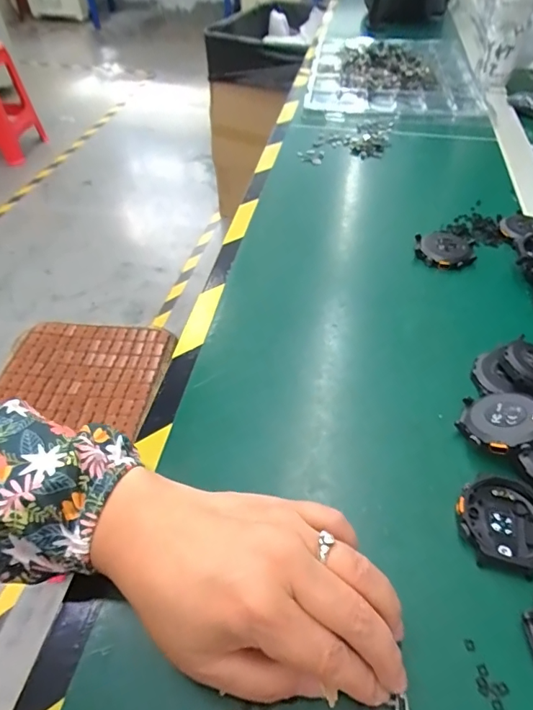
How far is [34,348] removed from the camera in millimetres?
802

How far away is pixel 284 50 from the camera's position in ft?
6.02

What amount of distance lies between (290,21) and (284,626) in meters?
2.72

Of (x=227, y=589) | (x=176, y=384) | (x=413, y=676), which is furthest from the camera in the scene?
(x=176, y=384)

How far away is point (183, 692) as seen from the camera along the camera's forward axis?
20.7 centimetres

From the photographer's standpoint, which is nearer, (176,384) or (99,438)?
(99,438)

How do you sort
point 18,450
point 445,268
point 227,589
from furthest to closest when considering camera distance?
point 445,268
point 18,450
point 227,589

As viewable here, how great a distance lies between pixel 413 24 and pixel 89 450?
1349 mm

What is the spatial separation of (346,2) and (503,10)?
930mm

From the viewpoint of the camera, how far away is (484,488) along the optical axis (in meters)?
0.27

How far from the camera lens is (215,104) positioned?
5.867 feet

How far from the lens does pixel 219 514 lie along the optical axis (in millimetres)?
219

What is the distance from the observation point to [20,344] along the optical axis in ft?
2.68

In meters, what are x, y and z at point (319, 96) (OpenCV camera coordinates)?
(0.089, -0.433, 0.761)

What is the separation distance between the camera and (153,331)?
2.717 ft

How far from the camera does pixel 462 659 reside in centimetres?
21.7

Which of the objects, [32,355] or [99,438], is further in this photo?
[32,355]

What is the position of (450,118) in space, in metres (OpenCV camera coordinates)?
(0.271, -0.349, 0.669)

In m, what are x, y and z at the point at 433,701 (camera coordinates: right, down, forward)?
(0.076, 0.158, 0.207)

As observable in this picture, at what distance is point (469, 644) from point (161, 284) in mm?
1533

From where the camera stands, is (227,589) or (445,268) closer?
(227,589)

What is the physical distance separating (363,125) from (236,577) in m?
0.66

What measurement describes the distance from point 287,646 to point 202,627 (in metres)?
0.04
